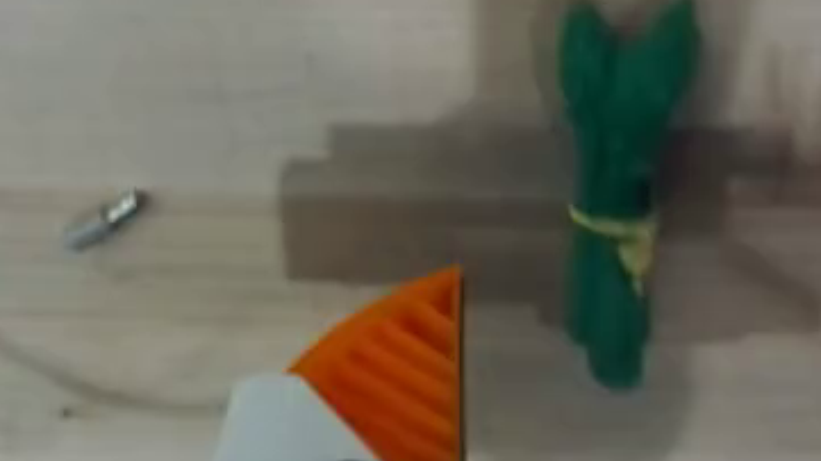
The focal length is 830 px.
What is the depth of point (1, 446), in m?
0.257
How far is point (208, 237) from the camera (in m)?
0.226
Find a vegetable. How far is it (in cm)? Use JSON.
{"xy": [622, 178], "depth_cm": 20.8}
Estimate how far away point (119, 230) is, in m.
0.224
